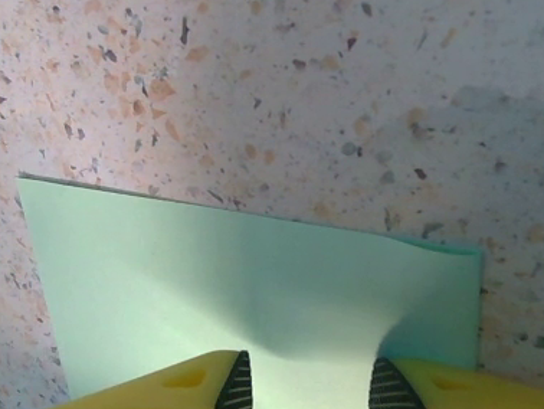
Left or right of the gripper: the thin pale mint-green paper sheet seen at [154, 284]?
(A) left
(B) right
A
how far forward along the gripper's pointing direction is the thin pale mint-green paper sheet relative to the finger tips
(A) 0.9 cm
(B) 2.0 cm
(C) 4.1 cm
B
